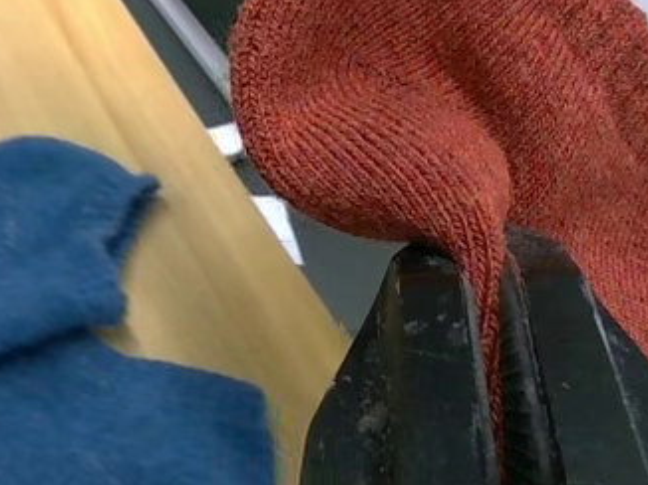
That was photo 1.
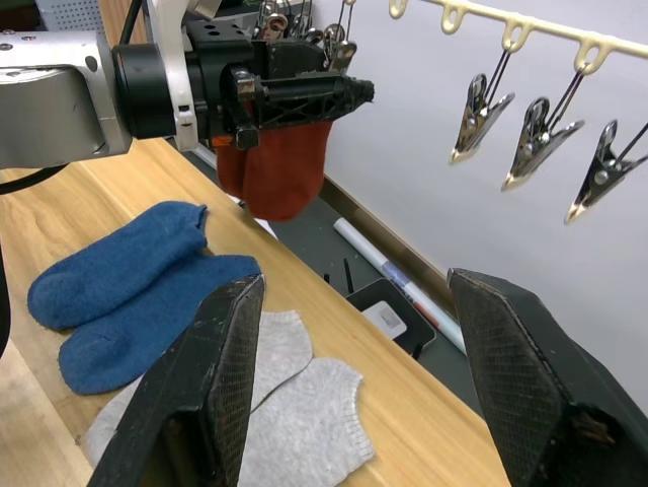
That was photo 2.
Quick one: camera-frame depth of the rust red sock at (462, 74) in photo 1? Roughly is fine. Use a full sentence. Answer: Measured from the camera, the rust red sock at (462, 74) in photo 1 is 106 mm away.
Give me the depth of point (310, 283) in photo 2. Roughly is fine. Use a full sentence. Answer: In camera coordinates, point (310, 283) in photo 2 has a depth of 431 mm.
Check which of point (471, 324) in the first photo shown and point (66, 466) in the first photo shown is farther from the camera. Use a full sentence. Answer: Given point (471, 324) in the first photo shown and point (66, 466) in the first photo shown, the farther one from the lens is point (66, 466) in the first photo shown.
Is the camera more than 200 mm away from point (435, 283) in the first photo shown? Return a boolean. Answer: false
